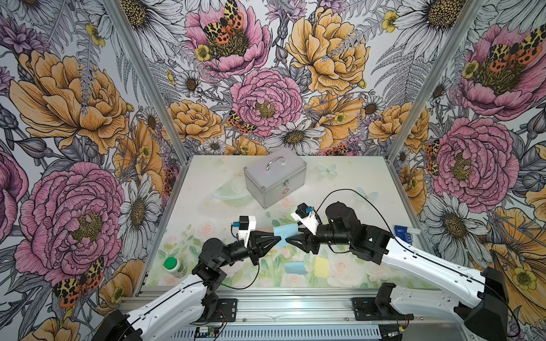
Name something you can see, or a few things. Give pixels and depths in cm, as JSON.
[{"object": "yellow memo pad", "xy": [321, 269], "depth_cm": 85.1}, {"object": "clear glass bowl", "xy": [236, 193], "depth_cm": 108.0}]
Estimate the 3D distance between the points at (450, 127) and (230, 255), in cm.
94.3
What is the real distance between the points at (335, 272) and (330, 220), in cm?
39.3
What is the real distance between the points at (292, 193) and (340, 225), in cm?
53.7
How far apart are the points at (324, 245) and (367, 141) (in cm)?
64.3
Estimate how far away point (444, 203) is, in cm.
88.2
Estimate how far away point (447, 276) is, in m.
0.44
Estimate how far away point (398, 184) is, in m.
1.18
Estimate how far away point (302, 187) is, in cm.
110.6
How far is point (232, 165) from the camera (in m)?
1.21
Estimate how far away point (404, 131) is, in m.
1.12
